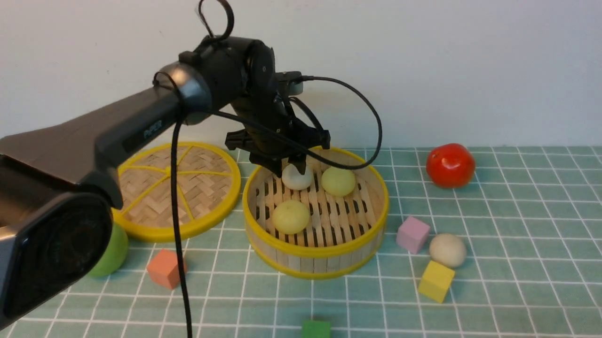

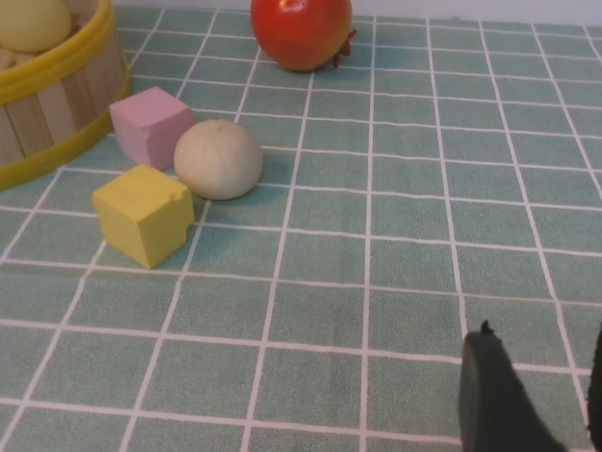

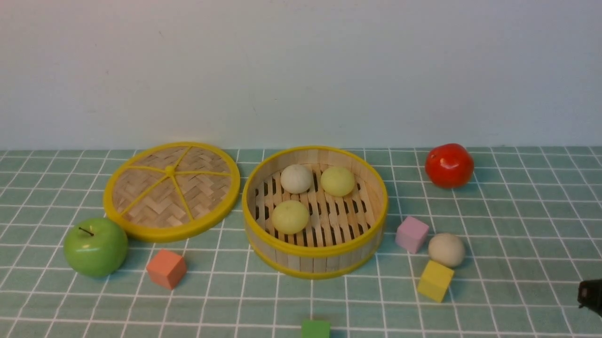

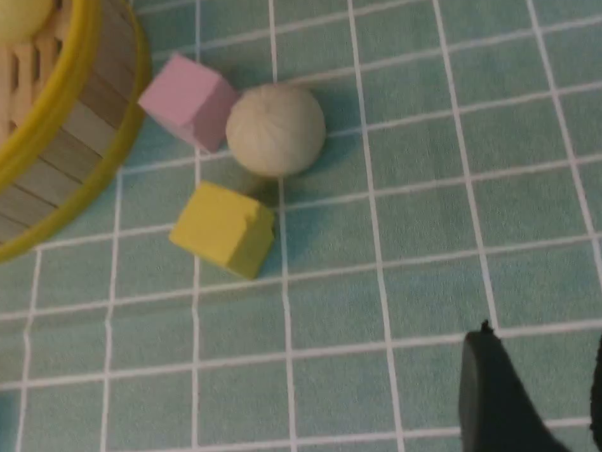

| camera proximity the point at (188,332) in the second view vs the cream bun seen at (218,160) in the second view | the point at (188,332) in the second view |
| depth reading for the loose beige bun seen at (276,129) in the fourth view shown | 0.28 m |
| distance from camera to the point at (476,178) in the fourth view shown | 0.28 m |
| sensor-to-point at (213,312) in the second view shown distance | 0.29 m |
